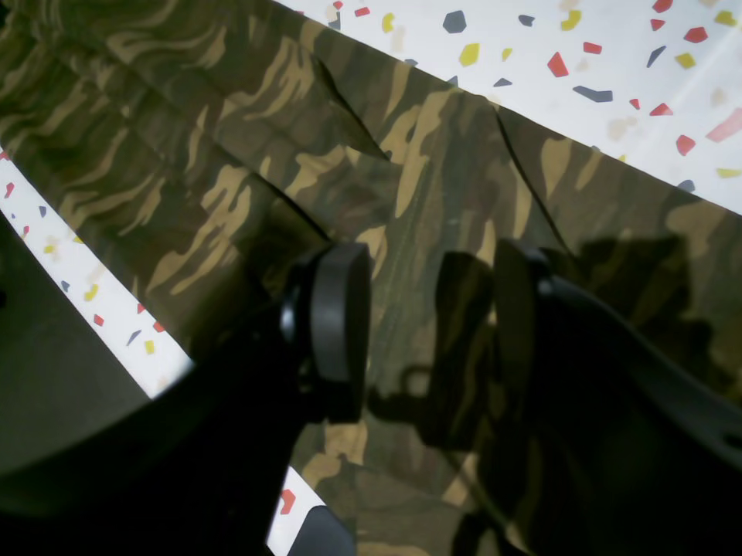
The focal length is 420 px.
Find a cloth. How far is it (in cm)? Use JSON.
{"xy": [221, 136], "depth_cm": 27.3}
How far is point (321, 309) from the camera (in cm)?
8.3
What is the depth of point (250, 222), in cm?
25.8
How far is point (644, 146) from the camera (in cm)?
22.4
